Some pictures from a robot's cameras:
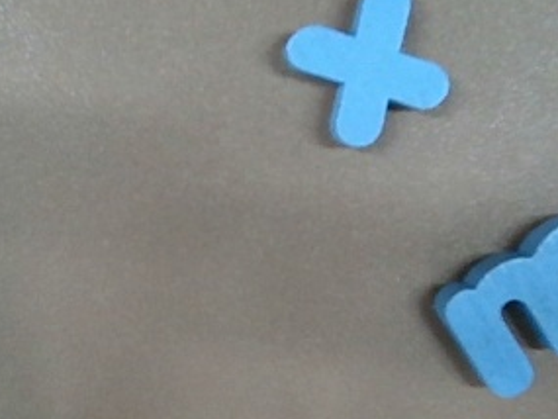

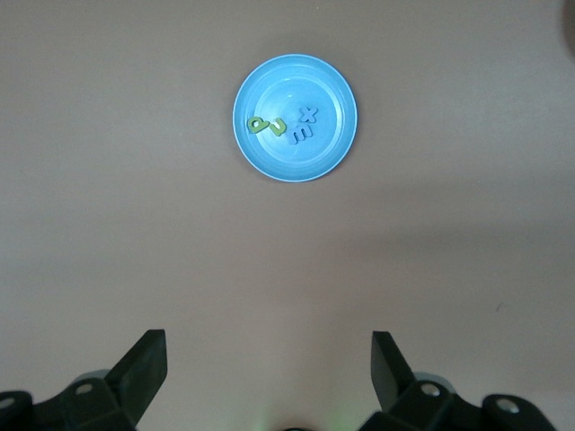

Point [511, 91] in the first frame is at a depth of 14.9 cm.
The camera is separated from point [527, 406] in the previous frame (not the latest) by 15.5 cm.
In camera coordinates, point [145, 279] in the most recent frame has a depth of 65.1 cm.
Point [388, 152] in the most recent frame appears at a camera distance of 58.3 cm.
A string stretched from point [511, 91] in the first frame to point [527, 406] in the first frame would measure 6.3 cm.
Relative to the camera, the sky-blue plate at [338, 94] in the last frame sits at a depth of 55.7 cm.
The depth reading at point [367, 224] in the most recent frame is 60.8 cm.
